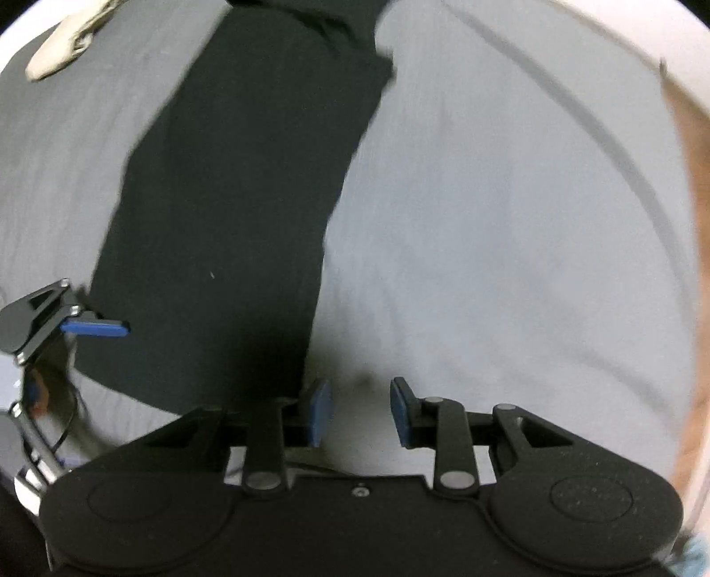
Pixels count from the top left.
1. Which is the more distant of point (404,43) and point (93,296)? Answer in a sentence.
Comparing how far point (404,43) and point (93,296) are from the camera, the farther is point (404,43).
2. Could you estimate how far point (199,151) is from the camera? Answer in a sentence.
Looking through the camera, point (199,151) is about 198 mm away.
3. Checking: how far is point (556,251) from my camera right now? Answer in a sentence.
Point (556,251) lies at roughly 205 mm from the camera.
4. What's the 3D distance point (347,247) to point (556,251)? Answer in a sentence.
The distance from point (347,247) to point (556,251) is 150 mm.
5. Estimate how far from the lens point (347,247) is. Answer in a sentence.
From the viewpoint of this photo, point (347,247) is 200 mm away.
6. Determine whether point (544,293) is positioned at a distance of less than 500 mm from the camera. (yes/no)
yes
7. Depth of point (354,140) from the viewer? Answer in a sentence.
In camera coordinates, point (354,140) has a depth of 203 mm.
